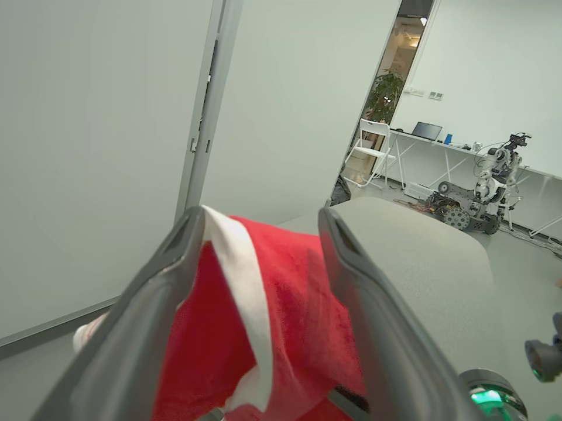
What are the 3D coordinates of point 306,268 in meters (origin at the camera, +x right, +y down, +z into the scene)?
(0.010, 0.022, 0.114)

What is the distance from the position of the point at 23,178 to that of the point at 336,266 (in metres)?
0.564

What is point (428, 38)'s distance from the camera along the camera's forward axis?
3802 mm

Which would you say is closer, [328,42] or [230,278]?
[230,278]

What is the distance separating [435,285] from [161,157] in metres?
0.669

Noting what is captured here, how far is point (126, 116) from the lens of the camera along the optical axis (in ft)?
1.745

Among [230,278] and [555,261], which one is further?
[555,261]

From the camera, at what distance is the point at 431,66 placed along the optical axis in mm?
3820

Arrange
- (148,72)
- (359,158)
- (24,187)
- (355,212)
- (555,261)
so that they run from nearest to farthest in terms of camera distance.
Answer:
(24,187) → (148,72) → (355,212) → (555,261) → (359,158)

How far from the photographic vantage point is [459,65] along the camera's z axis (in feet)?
11.842

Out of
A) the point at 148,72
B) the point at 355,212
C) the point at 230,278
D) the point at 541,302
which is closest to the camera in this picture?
the point at 230,278

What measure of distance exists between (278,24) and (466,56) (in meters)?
3.833

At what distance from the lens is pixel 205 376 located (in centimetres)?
11.8

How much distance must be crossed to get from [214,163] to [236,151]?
0.292 feet

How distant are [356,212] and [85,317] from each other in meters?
0.861

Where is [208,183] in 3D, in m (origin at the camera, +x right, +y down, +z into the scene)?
(-0.207, -0.079, 0.804)

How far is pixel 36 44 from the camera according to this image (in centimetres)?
36.8

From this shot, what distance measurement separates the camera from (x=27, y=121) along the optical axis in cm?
40.0

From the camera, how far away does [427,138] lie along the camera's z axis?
384.5 cm

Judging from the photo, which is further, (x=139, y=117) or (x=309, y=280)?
(x=139, y=117)

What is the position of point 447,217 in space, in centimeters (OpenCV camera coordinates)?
(165.6, 6.4, 299.0)

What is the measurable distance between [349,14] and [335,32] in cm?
10.2

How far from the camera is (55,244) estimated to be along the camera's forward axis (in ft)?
1.690
